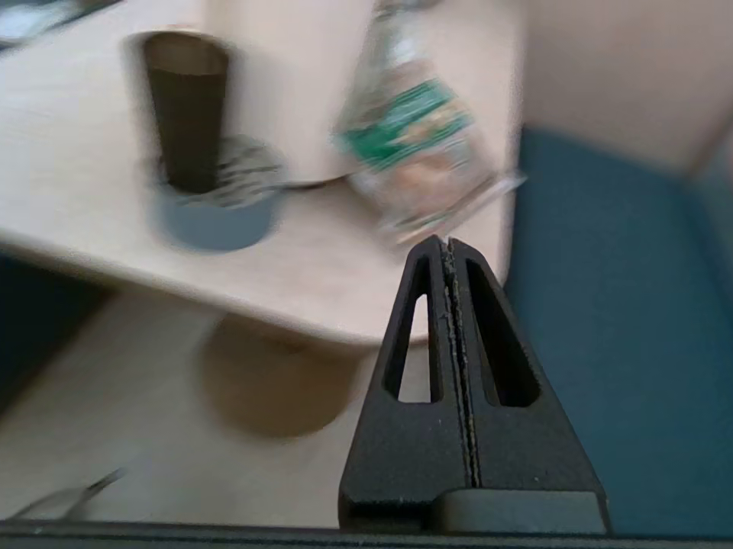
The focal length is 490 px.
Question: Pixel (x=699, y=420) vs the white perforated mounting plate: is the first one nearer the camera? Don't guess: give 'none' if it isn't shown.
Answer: none

Question: What's the as-the-crow-flies distance from the green snack bag near (x=411, y=153) to pixel (x=688, y=408)? Don't guess: give 'none' if it isn't shown.
Answer: 0.624 metres.

